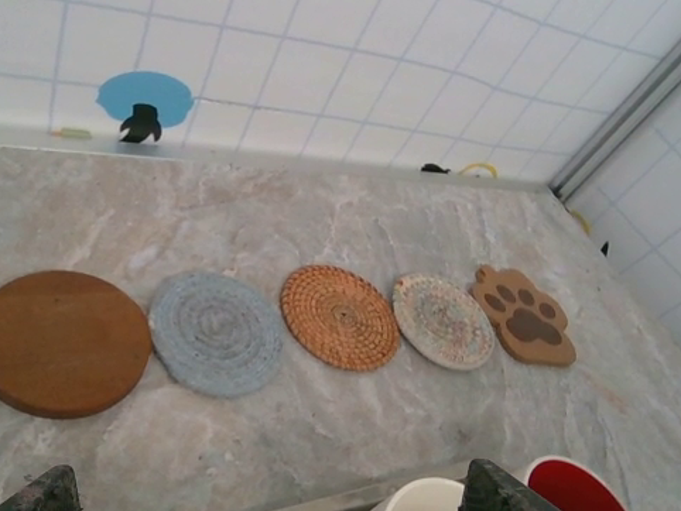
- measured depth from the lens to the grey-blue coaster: 0.408 m
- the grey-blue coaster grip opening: 0.099 m
